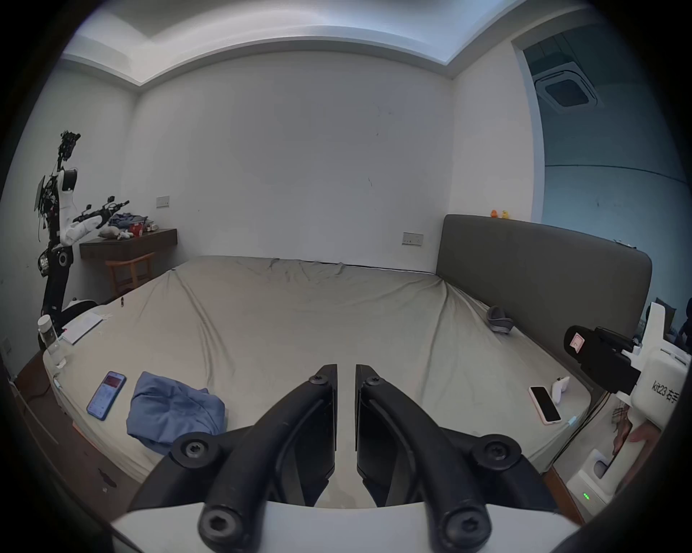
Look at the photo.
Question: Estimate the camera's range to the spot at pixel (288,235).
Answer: 1.49 m

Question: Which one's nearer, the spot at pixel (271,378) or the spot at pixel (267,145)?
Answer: The spot at pixel (271,378)

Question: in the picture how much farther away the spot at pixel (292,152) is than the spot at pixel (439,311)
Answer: 0.39 m

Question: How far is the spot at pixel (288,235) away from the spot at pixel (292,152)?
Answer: 0.64 m

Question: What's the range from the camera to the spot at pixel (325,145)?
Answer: 1.31 m

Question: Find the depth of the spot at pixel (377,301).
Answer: 0.97 m

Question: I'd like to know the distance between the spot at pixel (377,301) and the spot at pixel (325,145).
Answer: 1.18 m

